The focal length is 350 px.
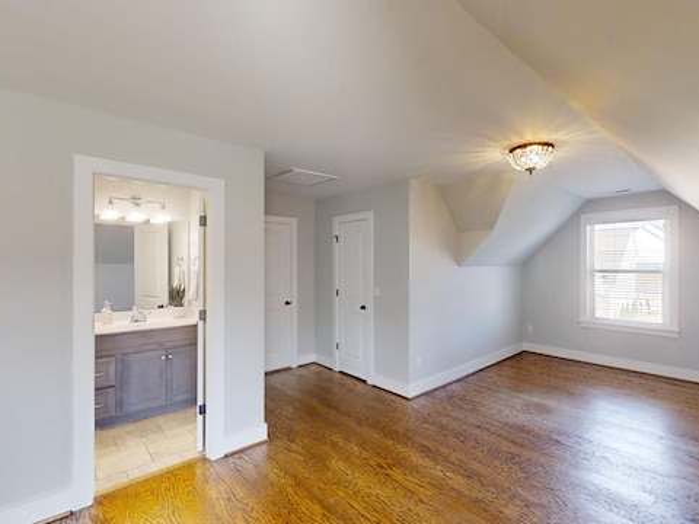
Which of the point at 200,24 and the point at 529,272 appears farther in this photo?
the point at 529,272

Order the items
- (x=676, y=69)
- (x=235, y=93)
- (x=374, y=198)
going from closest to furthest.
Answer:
1. (x=676, y=69)
2. (x=235, y=93)
3. (x=374, y=198)

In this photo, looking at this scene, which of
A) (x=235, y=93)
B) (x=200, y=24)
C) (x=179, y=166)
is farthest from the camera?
(x=179, y=166)

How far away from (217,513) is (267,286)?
9.33ft

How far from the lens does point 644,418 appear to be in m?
3.24

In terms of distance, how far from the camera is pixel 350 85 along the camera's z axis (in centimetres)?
184

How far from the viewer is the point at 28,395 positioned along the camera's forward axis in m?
2.03

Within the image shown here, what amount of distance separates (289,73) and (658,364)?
5.54m

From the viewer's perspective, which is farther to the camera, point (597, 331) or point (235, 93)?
point (597, 331)

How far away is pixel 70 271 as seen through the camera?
2147 mm

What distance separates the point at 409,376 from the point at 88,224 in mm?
3153

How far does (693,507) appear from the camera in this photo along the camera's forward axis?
2.06m

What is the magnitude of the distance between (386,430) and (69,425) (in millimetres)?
2274

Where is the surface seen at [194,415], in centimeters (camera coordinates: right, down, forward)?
(-151, 150, 349)

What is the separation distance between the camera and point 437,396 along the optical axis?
12.7ft

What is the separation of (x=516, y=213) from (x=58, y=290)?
4.21 metres

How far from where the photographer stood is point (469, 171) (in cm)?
351

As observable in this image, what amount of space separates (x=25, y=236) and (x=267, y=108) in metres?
1.53

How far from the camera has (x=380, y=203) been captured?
4.16 m

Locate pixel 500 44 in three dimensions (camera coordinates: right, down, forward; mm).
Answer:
(634, -910, 1455)

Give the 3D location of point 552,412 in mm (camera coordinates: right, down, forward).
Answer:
(2009, 1485, 3413)

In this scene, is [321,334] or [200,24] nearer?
[200,24]

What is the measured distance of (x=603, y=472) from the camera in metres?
2.43
